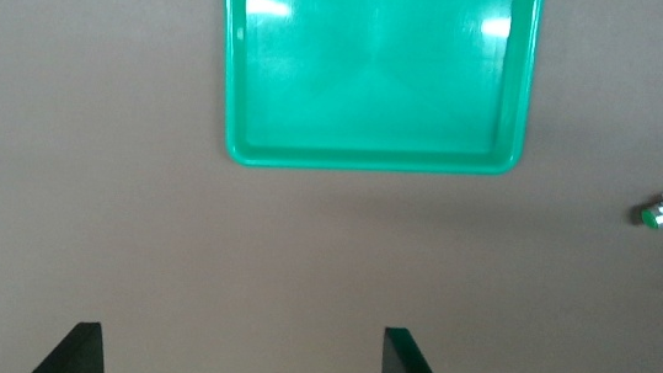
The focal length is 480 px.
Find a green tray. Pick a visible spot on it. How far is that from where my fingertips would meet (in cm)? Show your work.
Where the fingertips would meet: pixel (243, 355), depth ≈ 16.4 cm
Green tray: pixel (380, 52), depth ≈ 54.4 cm
Ahead = object depth − fingertip depth = 54.4 − 16.4 = 38.0 cm
Right of the fingertips ≈ 13.3 cm
Down from the fingertips ≈ -20.3 cm
Straight-line distance = √(ahead² + right² + down²) = √(38.0² + 13.3² + (-20.3)²) = 45.1 cm
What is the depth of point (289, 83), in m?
0.563
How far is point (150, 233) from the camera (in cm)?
62.8
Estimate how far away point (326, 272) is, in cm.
62.1
